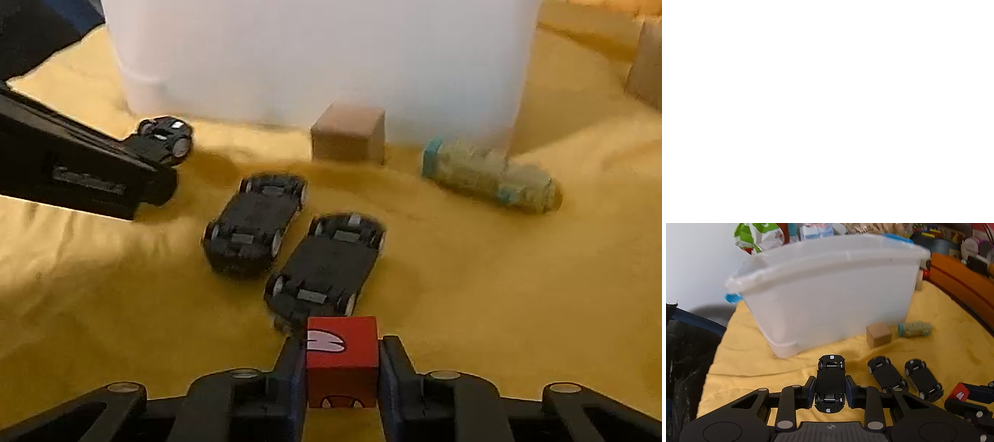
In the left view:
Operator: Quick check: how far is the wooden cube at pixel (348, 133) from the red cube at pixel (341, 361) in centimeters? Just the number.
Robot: 15
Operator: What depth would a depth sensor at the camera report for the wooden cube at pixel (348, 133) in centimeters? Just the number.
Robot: 26
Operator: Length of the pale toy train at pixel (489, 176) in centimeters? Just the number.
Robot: 7
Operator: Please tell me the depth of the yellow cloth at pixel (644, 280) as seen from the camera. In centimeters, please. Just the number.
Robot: 20
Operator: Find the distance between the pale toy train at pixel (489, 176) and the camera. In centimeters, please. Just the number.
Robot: 25
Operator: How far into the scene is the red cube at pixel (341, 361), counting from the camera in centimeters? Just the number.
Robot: 12
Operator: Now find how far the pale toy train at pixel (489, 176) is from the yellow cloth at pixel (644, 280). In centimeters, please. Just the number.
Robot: 9
